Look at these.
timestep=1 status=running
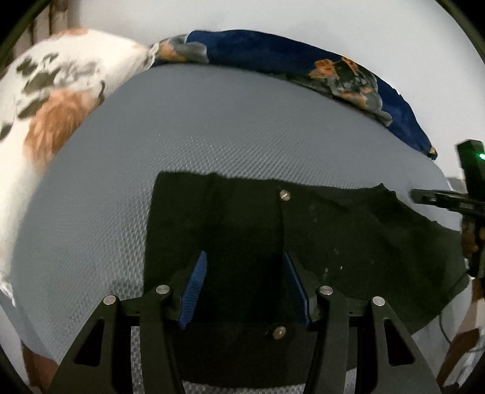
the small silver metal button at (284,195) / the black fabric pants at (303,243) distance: 1.9 inches
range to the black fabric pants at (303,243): 6.1 inches
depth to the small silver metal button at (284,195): 6.8 inches
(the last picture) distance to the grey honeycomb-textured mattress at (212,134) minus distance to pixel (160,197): 3.0 inches
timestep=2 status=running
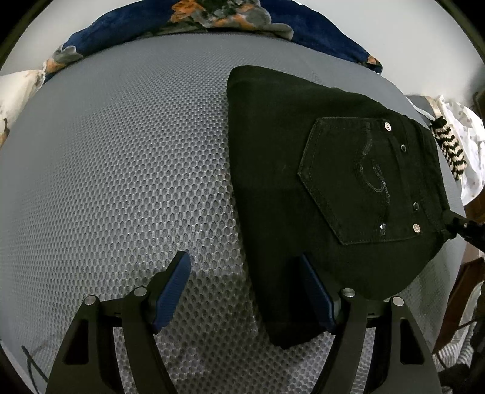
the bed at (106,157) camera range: 5.4 inches
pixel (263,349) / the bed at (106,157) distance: 8.1 inches
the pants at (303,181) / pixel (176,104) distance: 5.9 inches
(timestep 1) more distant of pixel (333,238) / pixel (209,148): pixel (209,148)
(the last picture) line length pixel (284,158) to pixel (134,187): 4.8 inches
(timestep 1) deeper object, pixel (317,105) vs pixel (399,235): pixel (317,105)
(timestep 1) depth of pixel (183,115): 9.5 inches
